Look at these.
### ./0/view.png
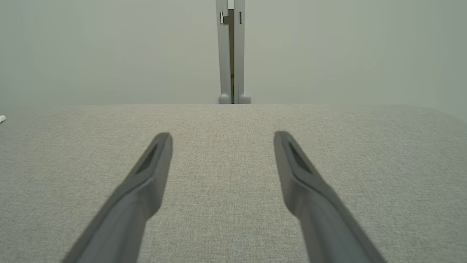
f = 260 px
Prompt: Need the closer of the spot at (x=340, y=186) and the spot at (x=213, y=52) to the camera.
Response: the spot at (x=340, y=186)

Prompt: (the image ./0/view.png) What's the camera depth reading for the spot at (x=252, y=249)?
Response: 235 millimeters

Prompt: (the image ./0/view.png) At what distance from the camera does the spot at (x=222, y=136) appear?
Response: 388 millimeters

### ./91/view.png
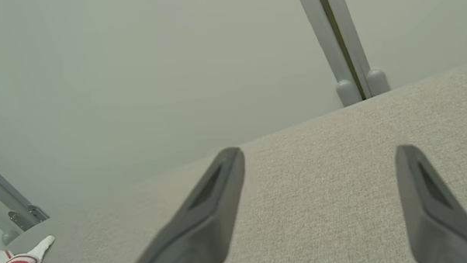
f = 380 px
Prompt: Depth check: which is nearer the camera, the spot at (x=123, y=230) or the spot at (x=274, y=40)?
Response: the spot at (x=123, y=230)

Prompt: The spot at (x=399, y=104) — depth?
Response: 408 millimeters

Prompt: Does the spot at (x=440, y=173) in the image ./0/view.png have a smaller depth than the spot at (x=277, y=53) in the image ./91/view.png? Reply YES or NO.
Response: YES

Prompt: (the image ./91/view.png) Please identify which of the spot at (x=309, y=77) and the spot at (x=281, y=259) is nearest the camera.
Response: the spot at (x=281, y=259)

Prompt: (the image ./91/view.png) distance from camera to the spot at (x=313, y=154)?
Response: 408 millimeters

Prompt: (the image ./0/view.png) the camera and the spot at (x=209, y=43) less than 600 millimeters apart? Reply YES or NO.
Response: NO

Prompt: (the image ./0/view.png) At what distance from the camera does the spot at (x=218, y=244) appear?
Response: 238 millimeters

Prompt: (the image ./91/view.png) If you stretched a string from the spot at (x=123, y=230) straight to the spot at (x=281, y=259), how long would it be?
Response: 256 millimeters

